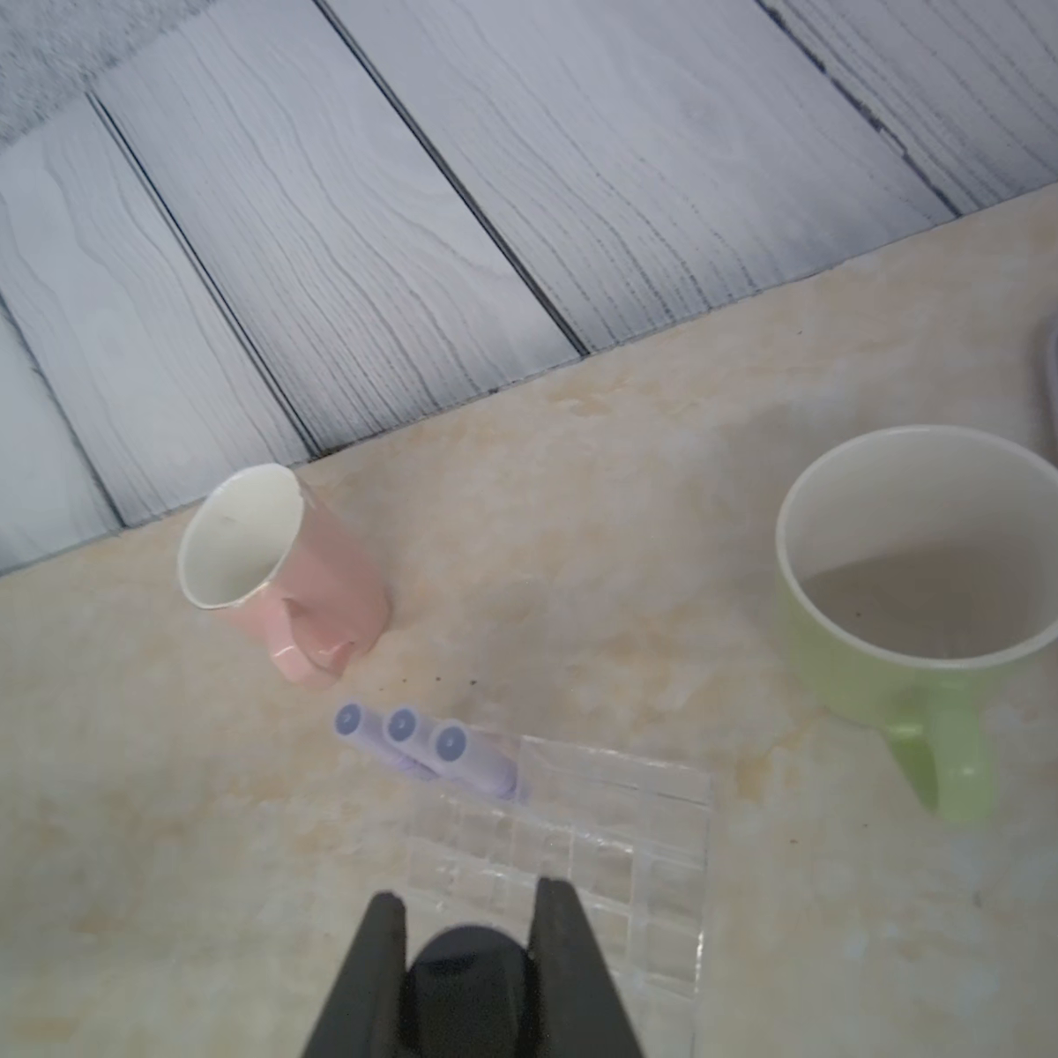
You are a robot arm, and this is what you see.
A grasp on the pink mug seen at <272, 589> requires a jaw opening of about 0.072m.
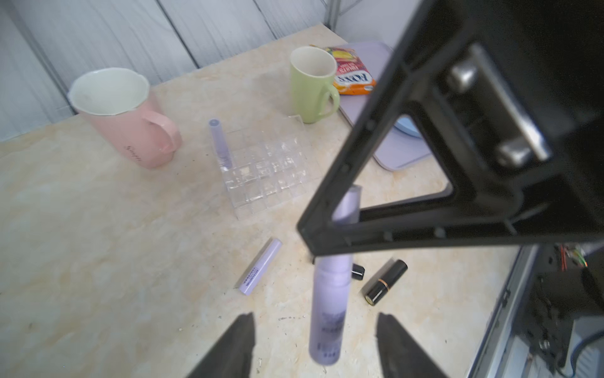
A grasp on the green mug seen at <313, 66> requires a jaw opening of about 0.071m.
